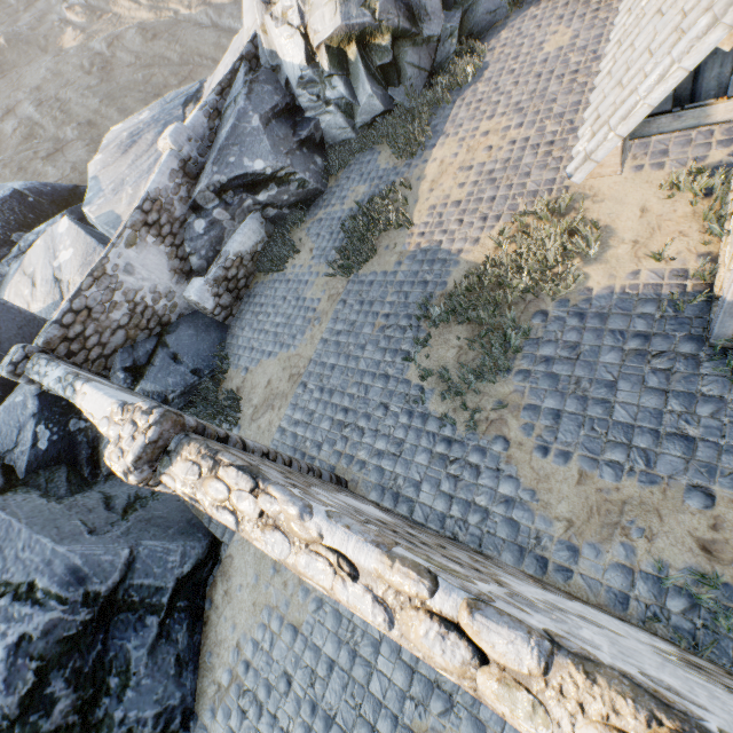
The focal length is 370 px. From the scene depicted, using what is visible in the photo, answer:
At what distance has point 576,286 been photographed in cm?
538

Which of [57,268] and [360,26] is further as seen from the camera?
[57,268]

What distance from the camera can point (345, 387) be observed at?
679 centimetres

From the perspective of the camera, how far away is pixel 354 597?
2096 millimetres

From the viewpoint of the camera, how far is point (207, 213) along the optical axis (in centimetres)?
949

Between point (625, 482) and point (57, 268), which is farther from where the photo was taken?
point (57, 268)

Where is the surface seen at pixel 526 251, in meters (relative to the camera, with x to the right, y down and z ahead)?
(2.56, -1.85, 5.88)

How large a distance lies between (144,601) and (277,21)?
13.7 meters

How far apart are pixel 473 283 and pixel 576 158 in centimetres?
378

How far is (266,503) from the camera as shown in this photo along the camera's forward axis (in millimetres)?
2674

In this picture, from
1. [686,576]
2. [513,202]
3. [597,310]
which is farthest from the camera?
[513,202]

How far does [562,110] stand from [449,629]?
8.91 meters

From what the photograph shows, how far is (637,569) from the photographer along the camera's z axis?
3.71 m

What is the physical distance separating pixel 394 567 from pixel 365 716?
378cm

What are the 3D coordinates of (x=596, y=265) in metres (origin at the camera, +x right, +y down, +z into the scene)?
(3.37, -1.49, 5.38)

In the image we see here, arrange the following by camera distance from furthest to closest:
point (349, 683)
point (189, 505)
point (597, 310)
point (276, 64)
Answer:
point (276, 64)
point (189, 505)
point (597, 310)
point (349, 683)

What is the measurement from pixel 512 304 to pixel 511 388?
4.77ft

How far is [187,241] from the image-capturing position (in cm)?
954

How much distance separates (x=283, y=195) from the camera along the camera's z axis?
10.1 meters

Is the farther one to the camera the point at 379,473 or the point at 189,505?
the point at 189,505

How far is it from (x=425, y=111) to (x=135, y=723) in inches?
514

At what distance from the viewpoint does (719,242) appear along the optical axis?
467cm

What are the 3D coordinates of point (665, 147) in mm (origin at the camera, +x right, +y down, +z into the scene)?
(4619, -3383, 5652)
